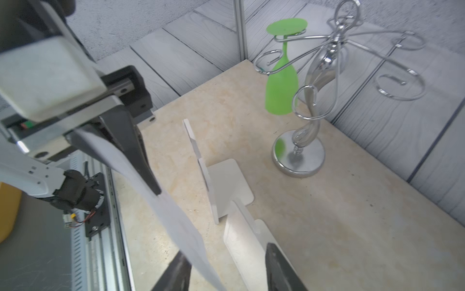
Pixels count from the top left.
Determine the axial distance between the fingertips and the curled stand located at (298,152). No need to be exact.
Answer:
~355 millimeters
